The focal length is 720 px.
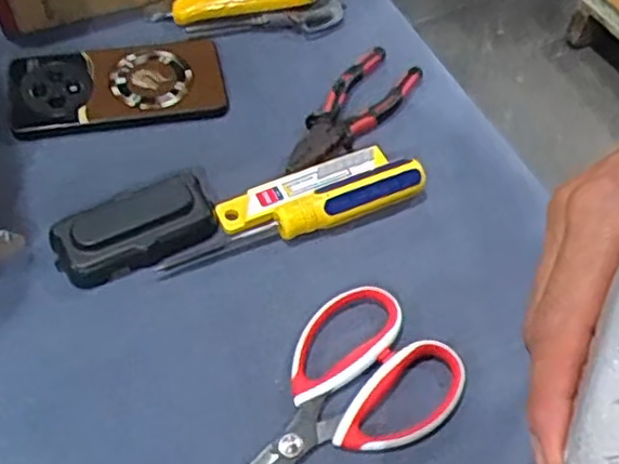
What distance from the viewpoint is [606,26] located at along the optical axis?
1595 mm

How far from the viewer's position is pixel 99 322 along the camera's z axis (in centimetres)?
46.3

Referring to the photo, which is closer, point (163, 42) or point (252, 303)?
point (252, 303)

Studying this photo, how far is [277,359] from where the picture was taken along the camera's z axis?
0.46m

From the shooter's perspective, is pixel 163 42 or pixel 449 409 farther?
pixel 163 42

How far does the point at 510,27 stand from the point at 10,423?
5.279 ft

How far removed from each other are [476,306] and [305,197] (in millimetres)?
140

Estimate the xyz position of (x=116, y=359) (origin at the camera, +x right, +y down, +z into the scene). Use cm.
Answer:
(-12.1, 8.0, 45.2)

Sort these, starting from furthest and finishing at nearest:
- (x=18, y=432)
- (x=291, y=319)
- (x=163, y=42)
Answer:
(x=163, y=42), (x=291, y=319), (x=18, y=432)

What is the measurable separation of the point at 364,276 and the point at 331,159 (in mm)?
96

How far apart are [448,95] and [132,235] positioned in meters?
0.29

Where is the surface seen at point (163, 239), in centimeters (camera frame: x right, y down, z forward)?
(-9.8, 0.5, 48.8)

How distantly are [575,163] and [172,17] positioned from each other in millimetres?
1186

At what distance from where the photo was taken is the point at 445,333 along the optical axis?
0.48 m

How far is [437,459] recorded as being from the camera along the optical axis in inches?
17.10

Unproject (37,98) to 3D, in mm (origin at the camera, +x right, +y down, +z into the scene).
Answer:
(-214, -105, 566)

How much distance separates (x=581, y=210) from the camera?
0.24m

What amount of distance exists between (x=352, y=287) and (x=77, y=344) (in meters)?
0.18

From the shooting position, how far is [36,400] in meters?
0.43

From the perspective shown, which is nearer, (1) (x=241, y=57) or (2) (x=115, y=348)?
(2) (x=115, y=348)

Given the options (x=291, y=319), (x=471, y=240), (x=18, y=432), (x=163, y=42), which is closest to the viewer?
(x=18, y=432)

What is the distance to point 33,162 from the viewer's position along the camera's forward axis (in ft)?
1.75

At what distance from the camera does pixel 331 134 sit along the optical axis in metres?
0.56
